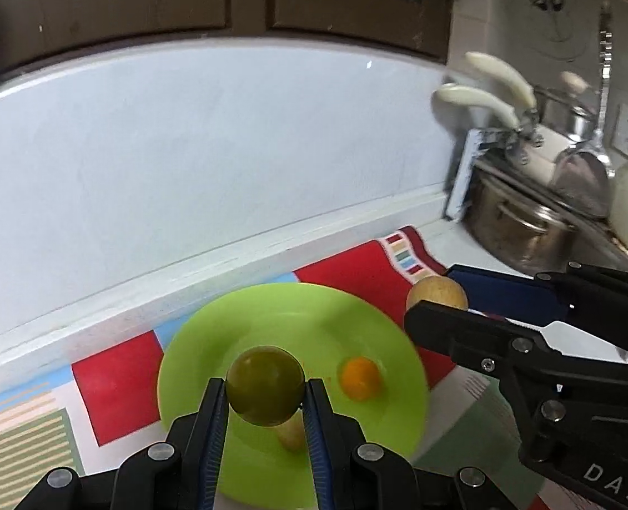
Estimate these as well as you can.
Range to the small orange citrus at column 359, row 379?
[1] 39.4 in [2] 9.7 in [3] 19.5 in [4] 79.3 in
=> 2
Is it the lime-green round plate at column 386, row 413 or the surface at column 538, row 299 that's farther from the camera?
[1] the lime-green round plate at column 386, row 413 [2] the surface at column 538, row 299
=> 1
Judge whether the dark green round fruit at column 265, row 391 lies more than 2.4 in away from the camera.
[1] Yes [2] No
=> 1
